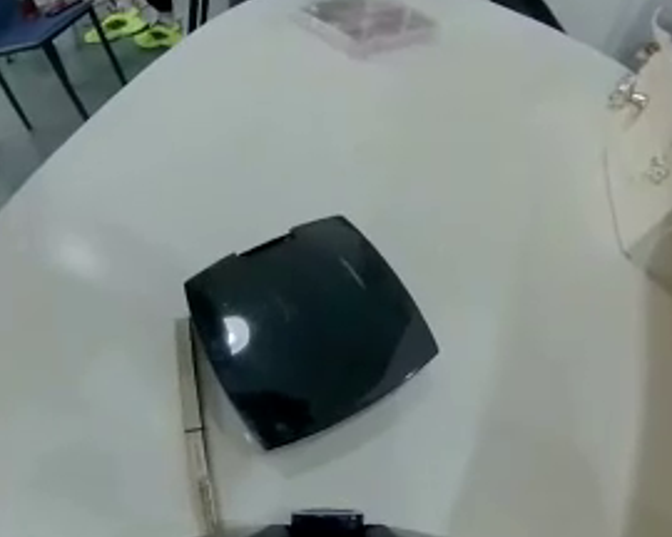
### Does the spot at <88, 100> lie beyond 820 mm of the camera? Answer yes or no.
yes

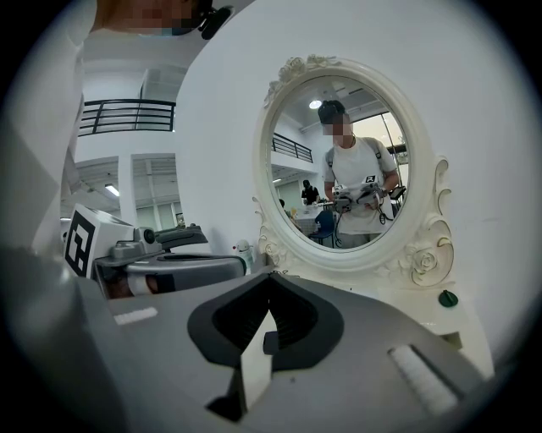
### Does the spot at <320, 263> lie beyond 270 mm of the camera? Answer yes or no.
yes

